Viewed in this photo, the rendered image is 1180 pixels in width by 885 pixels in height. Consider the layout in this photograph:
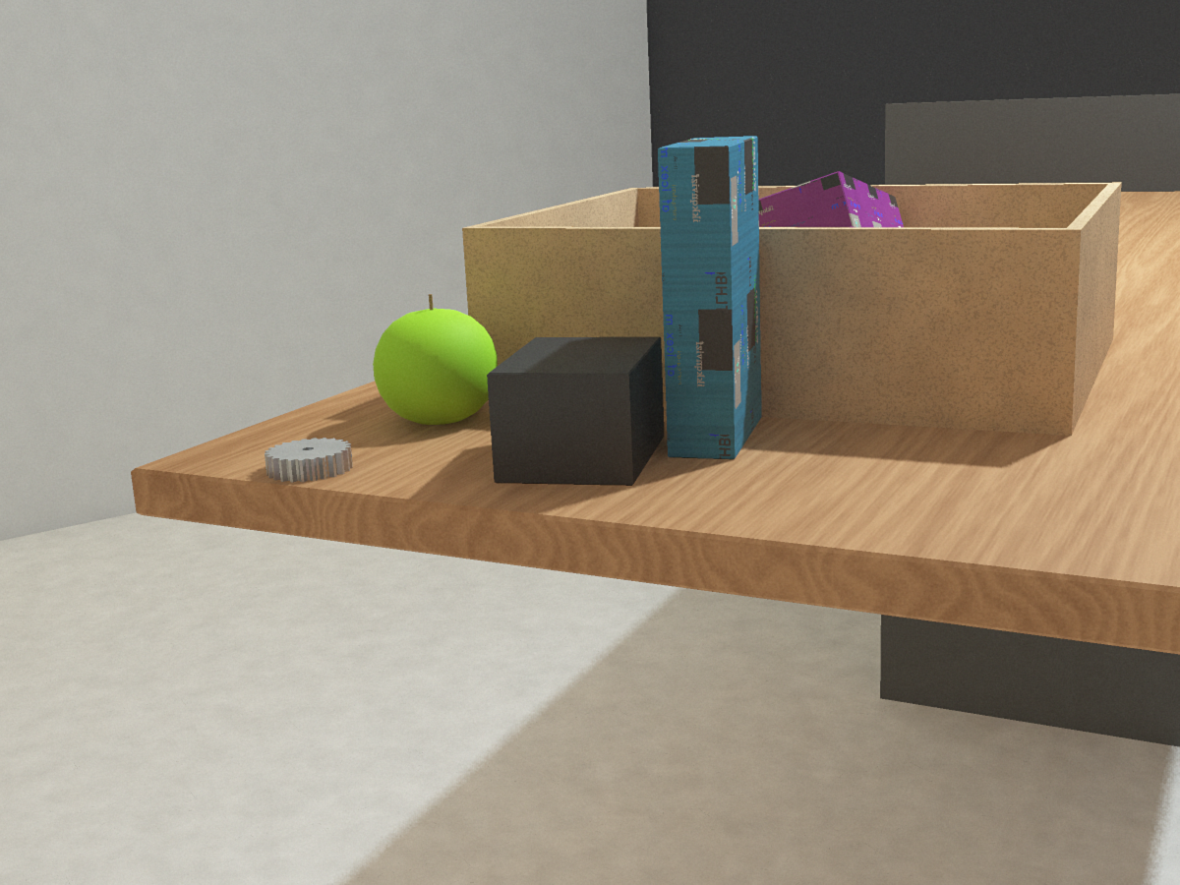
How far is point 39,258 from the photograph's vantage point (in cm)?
367.2

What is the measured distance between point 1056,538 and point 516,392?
0.29 m

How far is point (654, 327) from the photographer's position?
0.90m

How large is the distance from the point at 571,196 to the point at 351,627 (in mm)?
2008

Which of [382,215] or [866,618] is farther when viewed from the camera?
[382,215]

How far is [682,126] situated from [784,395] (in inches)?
149.59

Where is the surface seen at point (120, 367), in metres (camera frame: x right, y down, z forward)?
(-1.312, -0.210, 3.845)

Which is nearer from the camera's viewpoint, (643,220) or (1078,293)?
(1078,293)

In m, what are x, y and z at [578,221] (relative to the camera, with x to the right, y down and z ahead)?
(-0.009, -0.174, 1.088)

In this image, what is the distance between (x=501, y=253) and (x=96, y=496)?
10.639ft

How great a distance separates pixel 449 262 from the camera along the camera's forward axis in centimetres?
435.3

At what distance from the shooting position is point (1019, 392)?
81.2 cm

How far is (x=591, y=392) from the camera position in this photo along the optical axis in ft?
2.43

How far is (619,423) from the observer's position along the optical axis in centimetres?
74.1

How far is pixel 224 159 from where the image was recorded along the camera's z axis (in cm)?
389.6

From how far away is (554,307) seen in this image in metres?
0.93

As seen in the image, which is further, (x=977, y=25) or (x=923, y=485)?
(x=977, y=25)

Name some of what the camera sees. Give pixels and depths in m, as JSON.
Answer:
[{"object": "box", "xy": [576, 410], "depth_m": 0.744}]
